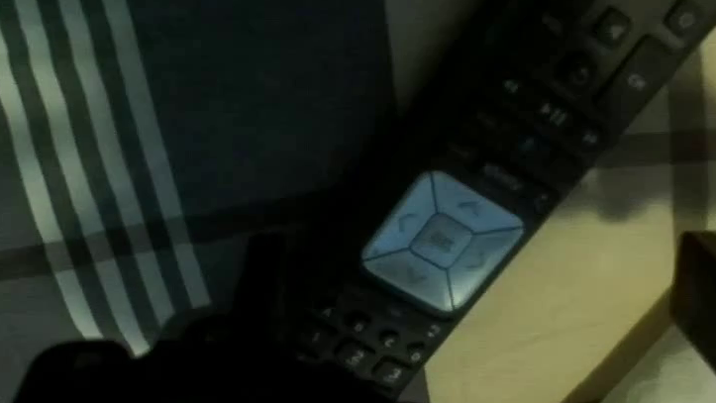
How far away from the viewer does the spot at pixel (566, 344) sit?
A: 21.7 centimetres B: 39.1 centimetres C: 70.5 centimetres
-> A
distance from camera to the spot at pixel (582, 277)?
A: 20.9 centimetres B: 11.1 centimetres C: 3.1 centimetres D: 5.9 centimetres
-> A
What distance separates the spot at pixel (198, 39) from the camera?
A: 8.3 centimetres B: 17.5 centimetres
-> B
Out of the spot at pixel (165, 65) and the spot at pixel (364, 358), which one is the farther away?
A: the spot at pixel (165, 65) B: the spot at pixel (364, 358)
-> B
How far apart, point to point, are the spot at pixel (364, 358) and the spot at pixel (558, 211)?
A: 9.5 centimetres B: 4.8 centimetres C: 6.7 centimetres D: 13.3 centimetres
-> C
